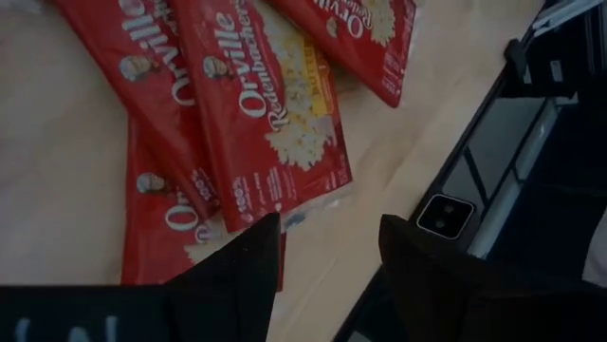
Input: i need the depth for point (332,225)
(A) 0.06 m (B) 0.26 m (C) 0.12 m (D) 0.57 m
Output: B
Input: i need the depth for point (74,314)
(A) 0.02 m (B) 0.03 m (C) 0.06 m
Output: B
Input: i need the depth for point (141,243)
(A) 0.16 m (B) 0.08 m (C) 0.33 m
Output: A
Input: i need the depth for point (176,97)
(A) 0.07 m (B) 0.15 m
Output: B
